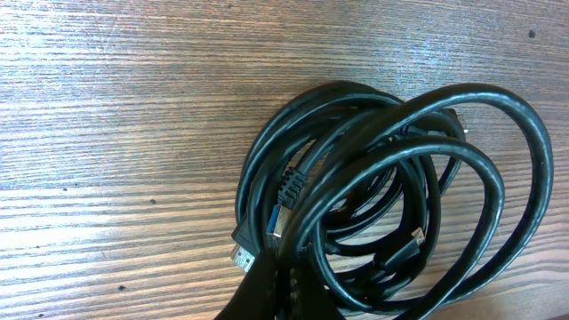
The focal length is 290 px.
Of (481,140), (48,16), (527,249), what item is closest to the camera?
(48,16)

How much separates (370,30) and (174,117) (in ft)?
0.34

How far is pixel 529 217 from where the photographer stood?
11.3 cm

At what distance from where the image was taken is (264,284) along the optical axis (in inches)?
2.70

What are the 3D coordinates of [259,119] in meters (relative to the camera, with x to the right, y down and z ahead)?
(-0.013, -0.021, 0.147)

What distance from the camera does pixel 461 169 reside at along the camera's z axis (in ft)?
0.64

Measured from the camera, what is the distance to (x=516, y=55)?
171mm

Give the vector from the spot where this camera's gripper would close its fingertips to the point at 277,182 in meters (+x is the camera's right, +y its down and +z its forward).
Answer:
(-0.002, -0.024, 0.036)

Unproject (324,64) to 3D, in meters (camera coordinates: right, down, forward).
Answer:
(0.020, -0.048, 0.144)

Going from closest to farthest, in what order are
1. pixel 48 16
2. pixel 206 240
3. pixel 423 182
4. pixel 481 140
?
1. pixel 48 16
2. pixel 423 182
3. pixel 206 240
4. pixel 481 140

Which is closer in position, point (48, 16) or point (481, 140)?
point (48, 16)

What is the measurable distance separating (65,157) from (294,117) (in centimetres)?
10.7

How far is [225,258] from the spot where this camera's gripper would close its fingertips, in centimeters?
9.1

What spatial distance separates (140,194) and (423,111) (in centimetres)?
13.4

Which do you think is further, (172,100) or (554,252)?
(554,252)

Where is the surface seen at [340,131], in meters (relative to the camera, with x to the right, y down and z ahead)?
(0.025, -0.013, 0.130)

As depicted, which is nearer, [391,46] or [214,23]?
[214,23]

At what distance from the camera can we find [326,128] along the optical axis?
135 millimetres

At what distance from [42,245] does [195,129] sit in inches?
3.85

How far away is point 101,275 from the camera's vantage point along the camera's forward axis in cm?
15.9

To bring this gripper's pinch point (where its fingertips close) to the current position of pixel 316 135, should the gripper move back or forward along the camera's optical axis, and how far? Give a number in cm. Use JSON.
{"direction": "forward", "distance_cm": 3.9}

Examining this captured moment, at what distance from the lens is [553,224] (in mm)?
249

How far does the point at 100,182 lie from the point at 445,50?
0.19 meters

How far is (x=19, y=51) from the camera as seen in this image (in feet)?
0.37

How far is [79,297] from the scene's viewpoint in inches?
6.33

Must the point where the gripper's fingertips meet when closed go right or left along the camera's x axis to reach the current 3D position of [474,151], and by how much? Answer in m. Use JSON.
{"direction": "right", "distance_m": 0.068}
